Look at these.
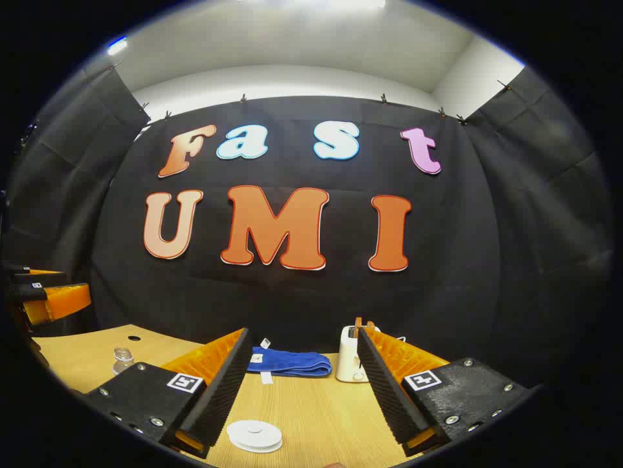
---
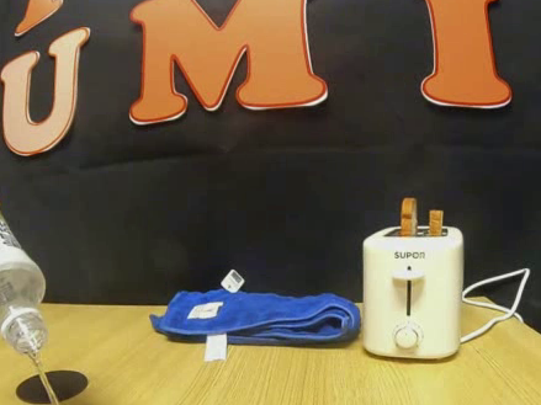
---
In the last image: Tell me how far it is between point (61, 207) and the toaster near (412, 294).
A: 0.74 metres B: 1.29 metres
A: 0.74 metres
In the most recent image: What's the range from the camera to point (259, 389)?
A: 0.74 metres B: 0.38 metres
B: 0.38 metres
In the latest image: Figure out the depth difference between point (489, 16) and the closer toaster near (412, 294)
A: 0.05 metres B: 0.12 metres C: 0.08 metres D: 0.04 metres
B: 0.12 metres
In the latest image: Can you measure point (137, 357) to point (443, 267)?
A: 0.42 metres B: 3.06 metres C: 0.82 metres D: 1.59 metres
A: 0.42 metres
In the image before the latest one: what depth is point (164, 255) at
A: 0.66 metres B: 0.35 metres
A: 0.66 metres
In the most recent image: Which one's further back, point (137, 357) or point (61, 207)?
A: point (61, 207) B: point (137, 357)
A: point (61, 207)
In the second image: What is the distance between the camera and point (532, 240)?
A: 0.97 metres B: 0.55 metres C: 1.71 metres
B: 0.55 metres
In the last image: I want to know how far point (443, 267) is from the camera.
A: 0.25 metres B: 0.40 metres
B: 0.40 metres
